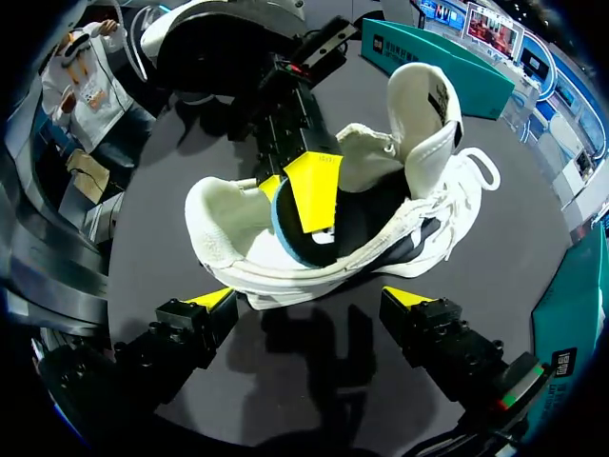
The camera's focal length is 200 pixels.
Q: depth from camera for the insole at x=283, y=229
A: Roughly 0.098m
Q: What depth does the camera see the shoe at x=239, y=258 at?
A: Roughly 0.099m
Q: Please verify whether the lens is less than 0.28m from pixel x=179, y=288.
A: Yes
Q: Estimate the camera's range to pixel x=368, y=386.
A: Roughly 0.133m
